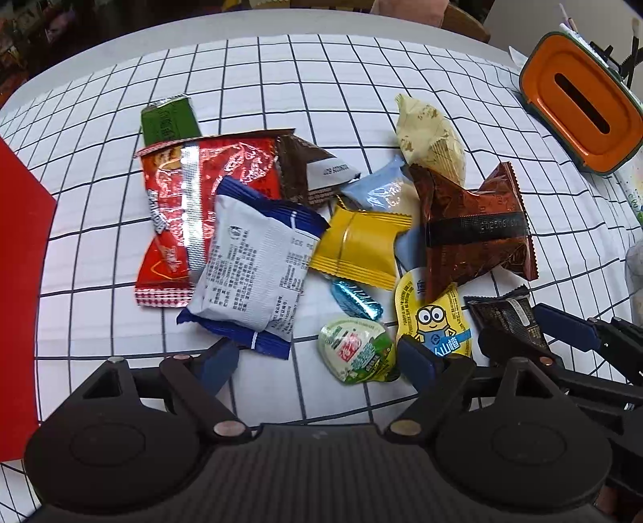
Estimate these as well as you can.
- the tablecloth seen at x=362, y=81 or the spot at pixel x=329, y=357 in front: the spot at pixel x=329, y=357
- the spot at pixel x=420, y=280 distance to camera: 181 millimetres
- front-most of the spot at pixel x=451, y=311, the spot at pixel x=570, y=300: the spot at pixel x=451, y=311
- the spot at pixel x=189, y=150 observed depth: 152 millimetres
